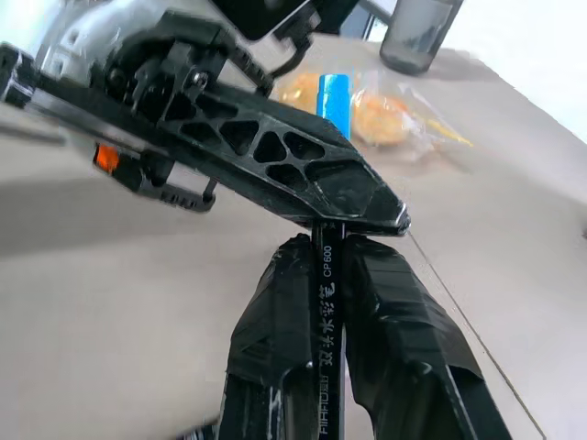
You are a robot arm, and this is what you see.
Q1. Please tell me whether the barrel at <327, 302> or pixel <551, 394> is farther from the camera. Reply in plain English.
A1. Pixel <551, 394> is farther.

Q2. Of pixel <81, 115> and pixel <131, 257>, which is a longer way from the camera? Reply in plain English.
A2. That's pixel <131, 257>.

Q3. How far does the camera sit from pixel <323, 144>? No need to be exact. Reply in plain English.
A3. Around 9 cm.

